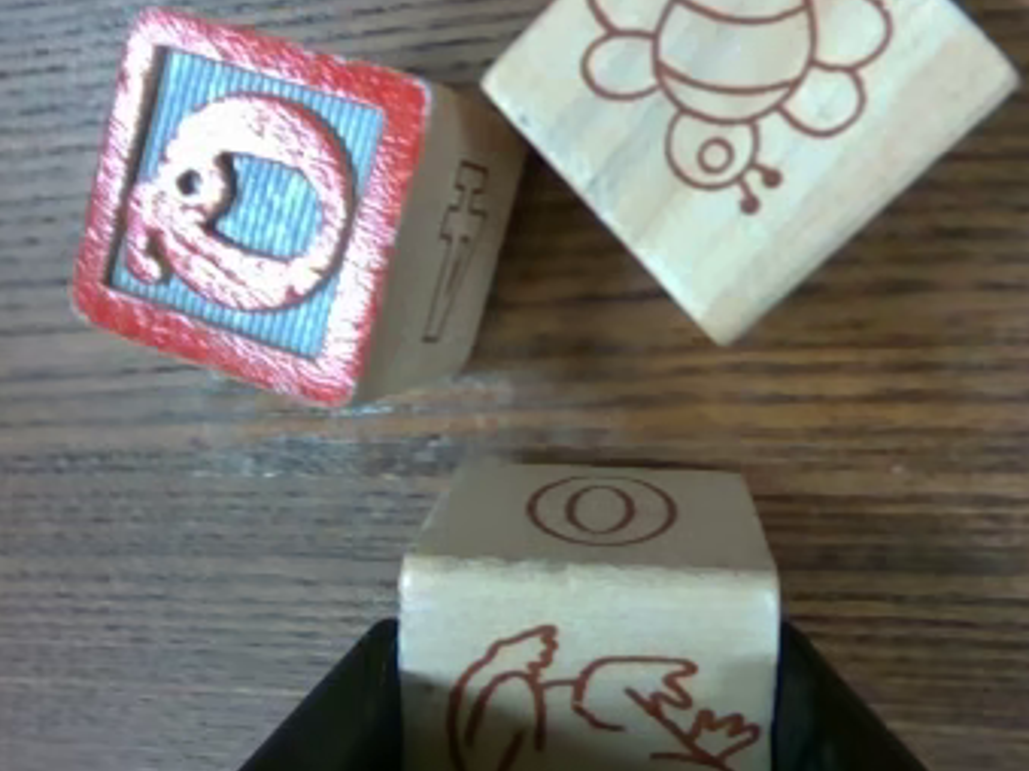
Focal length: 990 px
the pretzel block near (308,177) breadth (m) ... 0.039
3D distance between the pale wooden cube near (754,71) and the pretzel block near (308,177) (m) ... 0.038
